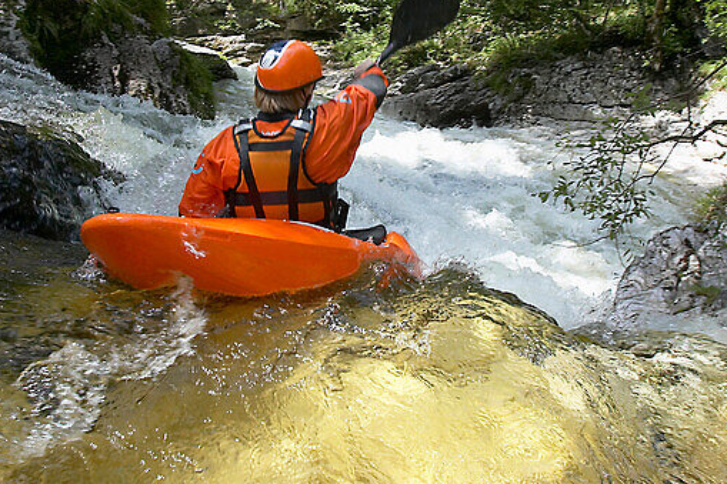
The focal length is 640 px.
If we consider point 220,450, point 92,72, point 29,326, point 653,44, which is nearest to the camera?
point 220,450

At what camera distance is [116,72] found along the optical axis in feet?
17.9

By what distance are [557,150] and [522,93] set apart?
83.7 inches

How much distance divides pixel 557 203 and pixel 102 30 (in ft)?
14.0

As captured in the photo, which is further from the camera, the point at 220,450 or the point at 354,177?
the point at 354,177

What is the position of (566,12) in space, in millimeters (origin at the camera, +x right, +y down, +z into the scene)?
(3150, -3600, 9569)

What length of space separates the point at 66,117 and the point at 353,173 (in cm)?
266

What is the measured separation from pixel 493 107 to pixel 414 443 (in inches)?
337

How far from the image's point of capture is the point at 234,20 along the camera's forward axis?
16.0m

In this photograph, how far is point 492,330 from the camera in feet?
6.71

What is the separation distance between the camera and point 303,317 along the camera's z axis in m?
2.21

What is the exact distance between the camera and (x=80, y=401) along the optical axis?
158 cm

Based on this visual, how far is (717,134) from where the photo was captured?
694 centimetres

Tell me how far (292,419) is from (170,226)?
955 millimetres

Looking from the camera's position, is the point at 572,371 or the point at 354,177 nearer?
the point at 572,371

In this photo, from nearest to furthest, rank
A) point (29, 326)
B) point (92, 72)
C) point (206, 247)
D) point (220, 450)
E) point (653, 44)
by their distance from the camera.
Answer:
point (220, 450), point (29, 326), point (206, 247), point (92, 72), point (653, 44)

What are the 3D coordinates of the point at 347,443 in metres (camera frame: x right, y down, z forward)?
(-0.04, 0.45, 1.53)

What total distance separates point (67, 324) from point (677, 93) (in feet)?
29.0

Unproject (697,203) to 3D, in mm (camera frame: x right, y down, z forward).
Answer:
(2929, -365, 5579)

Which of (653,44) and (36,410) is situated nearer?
(36,410)

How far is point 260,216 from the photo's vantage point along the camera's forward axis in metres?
2.78

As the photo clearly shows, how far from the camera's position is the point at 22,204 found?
3097 millimetres

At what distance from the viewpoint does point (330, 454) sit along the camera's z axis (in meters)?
1.49
